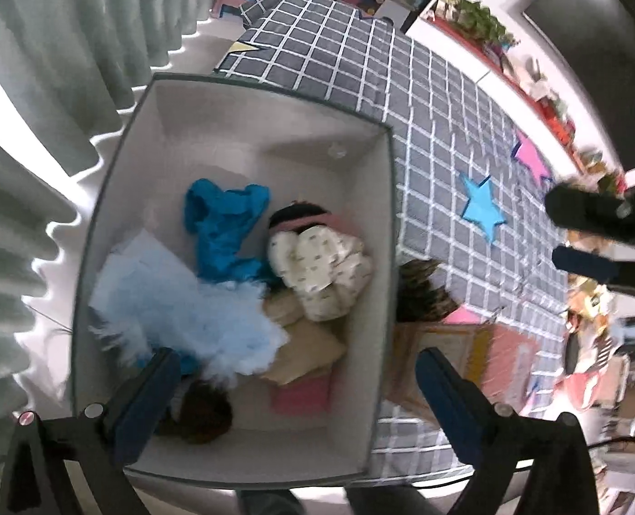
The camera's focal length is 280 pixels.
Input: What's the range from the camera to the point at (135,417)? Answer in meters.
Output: 0.061
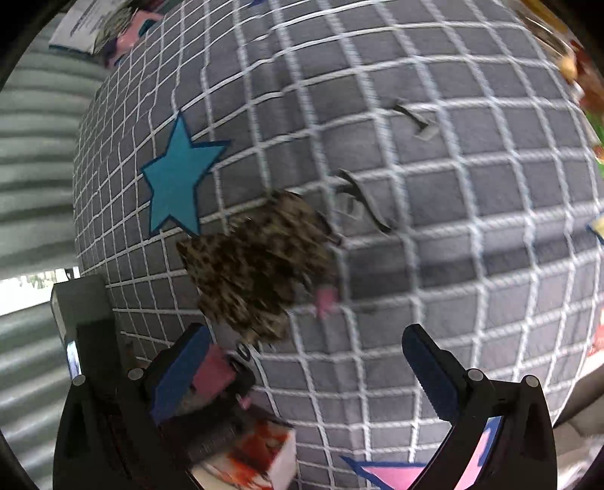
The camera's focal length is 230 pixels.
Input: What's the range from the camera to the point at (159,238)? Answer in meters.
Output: 0.202
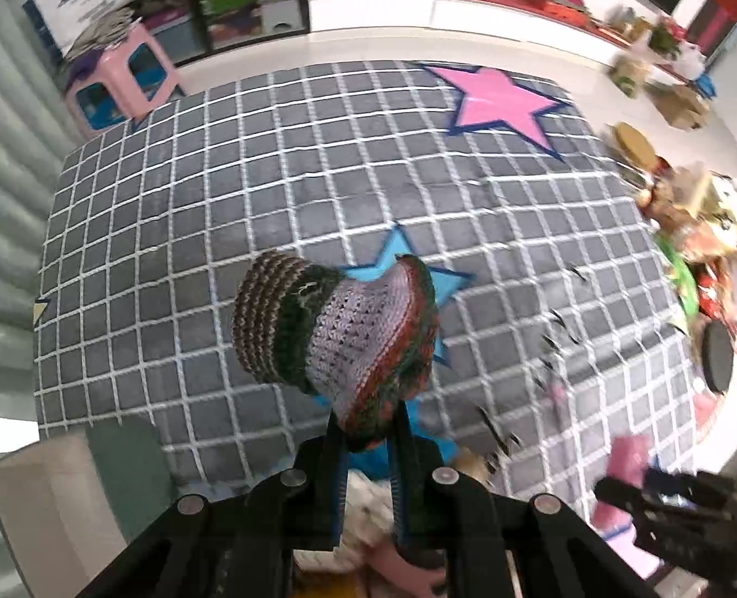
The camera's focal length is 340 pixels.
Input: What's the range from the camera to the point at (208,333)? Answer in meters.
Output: 0.205
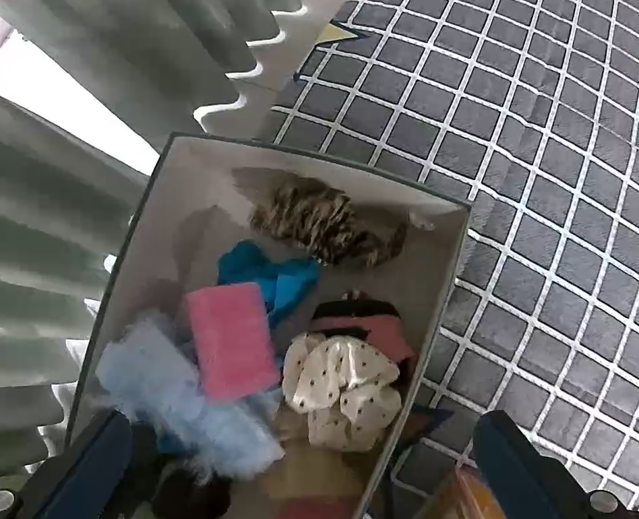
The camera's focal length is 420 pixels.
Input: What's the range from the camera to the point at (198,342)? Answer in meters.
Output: 0.241
